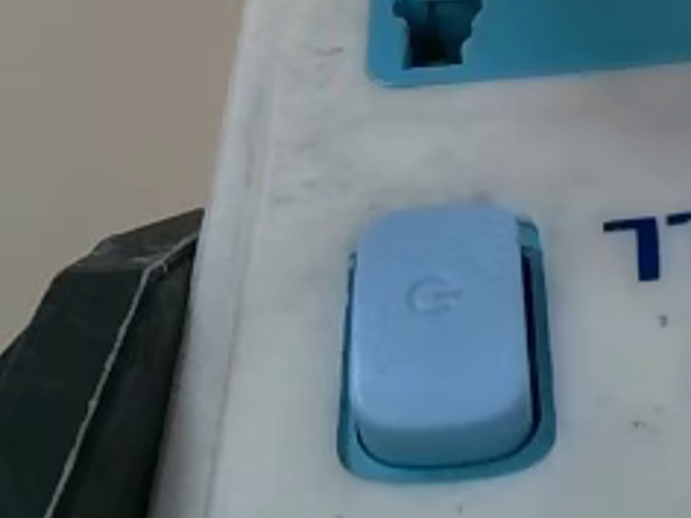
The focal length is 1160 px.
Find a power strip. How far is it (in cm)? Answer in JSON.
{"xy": [584, 68], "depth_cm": 8.6}
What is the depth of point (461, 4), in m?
0.09
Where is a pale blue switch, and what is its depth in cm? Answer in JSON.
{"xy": [440, 390], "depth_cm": 6.6}
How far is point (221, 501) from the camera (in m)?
0.06
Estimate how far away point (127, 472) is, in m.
0.07
